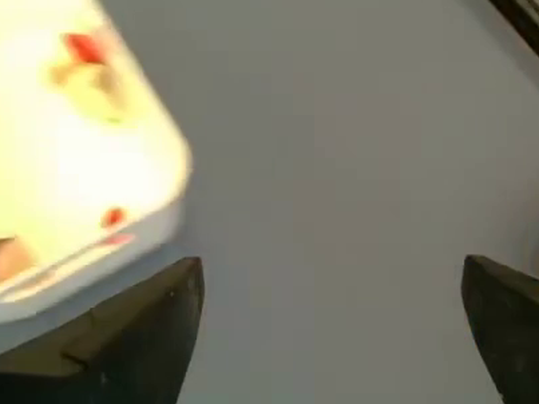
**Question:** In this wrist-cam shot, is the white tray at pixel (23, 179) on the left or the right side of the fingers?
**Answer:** left

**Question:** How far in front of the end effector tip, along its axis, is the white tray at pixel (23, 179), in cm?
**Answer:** 15.3

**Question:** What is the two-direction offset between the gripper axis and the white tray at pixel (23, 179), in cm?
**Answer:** 17.5 to the left, then 2.1 down

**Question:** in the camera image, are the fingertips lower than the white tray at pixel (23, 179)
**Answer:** yes

